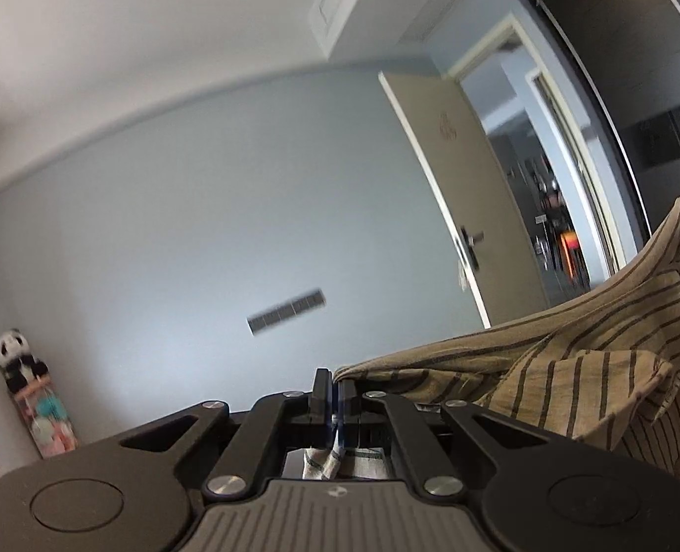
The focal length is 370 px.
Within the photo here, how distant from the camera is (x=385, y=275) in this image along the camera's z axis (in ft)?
6.717

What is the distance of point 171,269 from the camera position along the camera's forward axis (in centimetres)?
175.3

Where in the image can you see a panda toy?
(16,356)

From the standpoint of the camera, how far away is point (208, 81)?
5.948 feet

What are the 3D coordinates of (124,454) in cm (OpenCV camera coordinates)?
(-4.5, 3.7, 6.1)

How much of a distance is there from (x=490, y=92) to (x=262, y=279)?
3167 millimetres

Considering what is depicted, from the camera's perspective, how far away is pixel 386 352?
1991mm

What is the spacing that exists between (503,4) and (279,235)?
1.973m

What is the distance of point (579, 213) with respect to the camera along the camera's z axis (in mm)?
2885

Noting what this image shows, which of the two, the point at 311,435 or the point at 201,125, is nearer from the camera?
the point at 311,435

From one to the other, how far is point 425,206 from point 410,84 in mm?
786

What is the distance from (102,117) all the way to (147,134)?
309mm

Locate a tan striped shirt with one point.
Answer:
[582,356]

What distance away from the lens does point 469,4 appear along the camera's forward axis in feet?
5.904

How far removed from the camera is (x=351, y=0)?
1.545 m

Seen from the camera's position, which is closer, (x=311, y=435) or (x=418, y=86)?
(x=311, y=435)

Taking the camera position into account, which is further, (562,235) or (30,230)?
(562,235)

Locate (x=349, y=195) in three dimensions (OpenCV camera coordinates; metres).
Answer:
(0.054, -0.454, 2.051)

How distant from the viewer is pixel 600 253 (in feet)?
9.123
